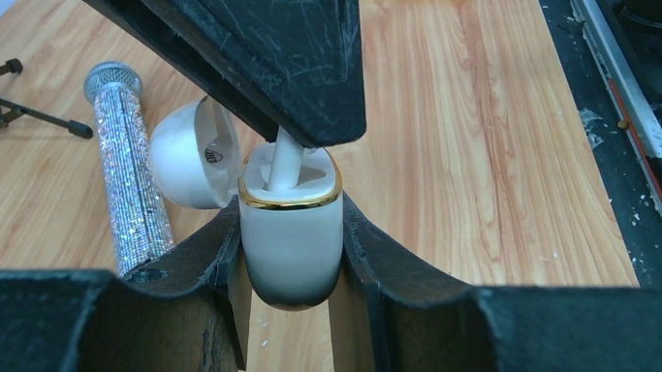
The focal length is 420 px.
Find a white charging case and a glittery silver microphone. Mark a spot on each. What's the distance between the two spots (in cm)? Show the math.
White charging case: pixel (289, 217), depth ~ 8.0 cm
Glittery silver microphone: pixel (141, 227), depth ~ 27.7 cm
Offset in the image plane ~ 11.1 cm
Depth offset = 27.7 - 8.0 = 19.7 cm
Straight-line distance = sqrt(offset in the image plane**2 + depth offset**2) = sqrt(11.1**2 + 19.7**2) = 22.6 cm
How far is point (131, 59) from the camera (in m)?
0.474
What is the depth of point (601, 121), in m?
0.327
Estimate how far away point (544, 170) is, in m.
0.290
